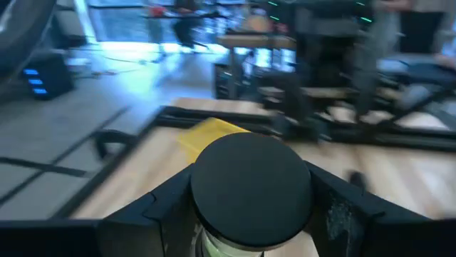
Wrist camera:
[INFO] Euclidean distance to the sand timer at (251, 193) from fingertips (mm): 28
